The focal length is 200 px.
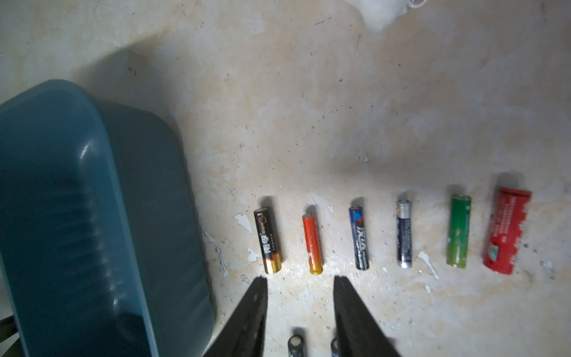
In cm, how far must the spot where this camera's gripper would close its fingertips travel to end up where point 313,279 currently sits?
7.7

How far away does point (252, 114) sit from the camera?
0.17 metres

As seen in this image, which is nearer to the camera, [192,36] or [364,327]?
[364,327]

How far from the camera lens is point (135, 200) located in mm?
131

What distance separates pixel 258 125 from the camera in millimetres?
165

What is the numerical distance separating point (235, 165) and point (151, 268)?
90 mm

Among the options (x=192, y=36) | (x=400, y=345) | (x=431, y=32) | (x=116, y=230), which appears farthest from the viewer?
(x=116, y=230)

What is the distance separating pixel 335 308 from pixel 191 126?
0.573ft

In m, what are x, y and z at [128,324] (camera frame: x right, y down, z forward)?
(-0.183, 0.156, 0.225)

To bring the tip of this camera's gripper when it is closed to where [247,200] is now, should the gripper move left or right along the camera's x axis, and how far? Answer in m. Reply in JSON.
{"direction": "left", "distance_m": 0.042}

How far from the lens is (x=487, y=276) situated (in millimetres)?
131

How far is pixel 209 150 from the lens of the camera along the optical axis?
181mm

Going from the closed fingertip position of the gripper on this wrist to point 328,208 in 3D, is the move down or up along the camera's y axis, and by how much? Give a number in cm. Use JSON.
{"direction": "up", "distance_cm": 2.7}

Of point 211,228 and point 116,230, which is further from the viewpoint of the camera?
point 116,230

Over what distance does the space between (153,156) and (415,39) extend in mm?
199

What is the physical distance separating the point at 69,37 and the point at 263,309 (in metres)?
0.33

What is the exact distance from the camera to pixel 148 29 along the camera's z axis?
0.19 meters

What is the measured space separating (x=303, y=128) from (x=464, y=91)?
0.10m

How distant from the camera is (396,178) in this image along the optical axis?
14.0 cm

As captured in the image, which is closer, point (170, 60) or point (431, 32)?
point (431, 32)

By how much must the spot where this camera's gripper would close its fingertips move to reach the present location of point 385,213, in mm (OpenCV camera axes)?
(63, -25, 50)

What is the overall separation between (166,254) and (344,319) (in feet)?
0.44

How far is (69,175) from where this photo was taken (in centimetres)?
21.0

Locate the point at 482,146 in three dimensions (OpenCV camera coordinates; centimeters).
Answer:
(11.9, -1.7, 12.5)

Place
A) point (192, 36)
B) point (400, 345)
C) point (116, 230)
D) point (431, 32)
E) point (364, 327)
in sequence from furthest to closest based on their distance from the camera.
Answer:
point (116, 230) → point (192, 36) → point (400, 345) → point (431, 32) → point (364, 327)

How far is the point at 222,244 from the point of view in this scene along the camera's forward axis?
0.19 metres

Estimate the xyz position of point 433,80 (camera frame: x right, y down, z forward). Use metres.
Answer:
(0.091, -0.057, 0.129)
